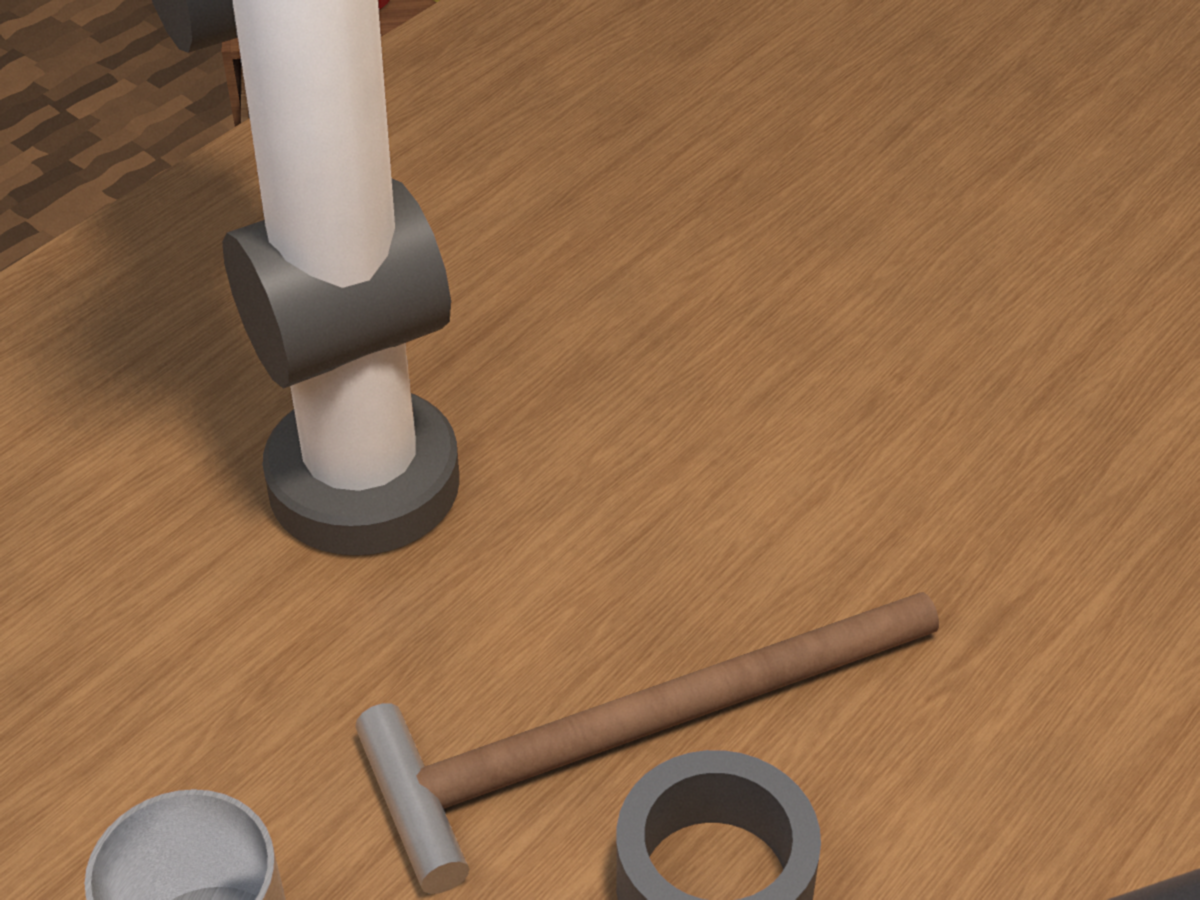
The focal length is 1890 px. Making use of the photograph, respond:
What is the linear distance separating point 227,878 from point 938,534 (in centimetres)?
47.5

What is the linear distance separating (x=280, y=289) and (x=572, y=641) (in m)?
0.270

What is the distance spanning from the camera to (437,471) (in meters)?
1.160

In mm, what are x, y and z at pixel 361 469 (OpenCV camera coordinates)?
(-144, 12, 1137)

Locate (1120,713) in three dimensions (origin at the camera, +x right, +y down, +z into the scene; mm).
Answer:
(296, 150, 1075)

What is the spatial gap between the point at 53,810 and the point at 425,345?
0.413m

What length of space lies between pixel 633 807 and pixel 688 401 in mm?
352

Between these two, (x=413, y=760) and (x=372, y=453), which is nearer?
(x=413, y=760)

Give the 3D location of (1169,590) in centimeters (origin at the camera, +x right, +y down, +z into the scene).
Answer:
(34.3, 8.5, 113.8)

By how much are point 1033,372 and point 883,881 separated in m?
0.413

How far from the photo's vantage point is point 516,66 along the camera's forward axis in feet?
4.974

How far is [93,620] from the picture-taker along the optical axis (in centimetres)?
112.5

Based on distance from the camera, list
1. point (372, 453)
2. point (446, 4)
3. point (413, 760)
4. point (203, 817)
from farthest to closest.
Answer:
point (446, 4)
point (372, 453)
point (413, 760)
point (203, 817)

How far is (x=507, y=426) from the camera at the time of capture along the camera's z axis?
123.6 centimetres

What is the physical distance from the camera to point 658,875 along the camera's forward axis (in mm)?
949

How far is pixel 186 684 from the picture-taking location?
1.092 m

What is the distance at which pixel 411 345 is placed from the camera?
1290 mm

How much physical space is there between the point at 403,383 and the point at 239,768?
0.794ft

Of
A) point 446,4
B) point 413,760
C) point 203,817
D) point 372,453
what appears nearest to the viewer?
point 203,817

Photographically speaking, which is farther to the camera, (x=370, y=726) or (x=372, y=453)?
(x=372, y=453)

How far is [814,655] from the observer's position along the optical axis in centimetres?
107.6

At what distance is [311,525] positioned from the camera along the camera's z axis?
3.750ft

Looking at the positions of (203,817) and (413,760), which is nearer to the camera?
(203,817)
